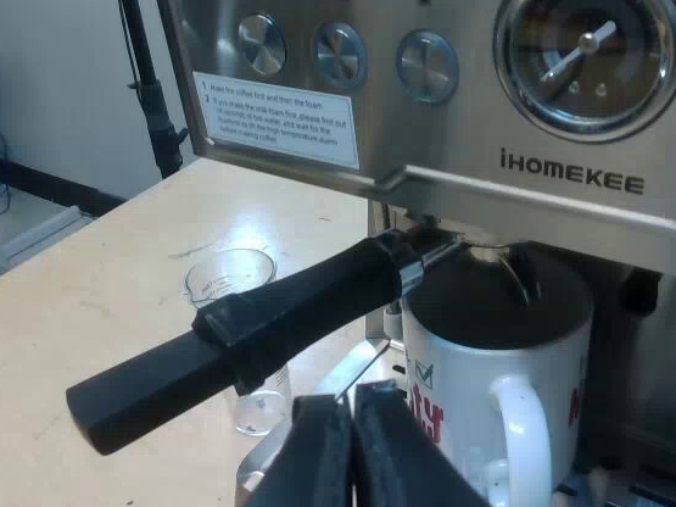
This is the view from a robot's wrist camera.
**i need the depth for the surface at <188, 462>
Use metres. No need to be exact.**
0.46 m.

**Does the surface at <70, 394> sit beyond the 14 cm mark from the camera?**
Yep.

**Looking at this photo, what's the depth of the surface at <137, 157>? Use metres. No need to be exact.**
2.06 m.

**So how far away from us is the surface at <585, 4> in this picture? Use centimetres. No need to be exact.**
18 cm.

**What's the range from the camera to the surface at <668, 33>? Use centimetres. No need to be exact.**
17 cm.

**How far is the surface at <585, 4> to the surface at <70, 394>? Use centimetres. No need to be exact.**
18 cm.

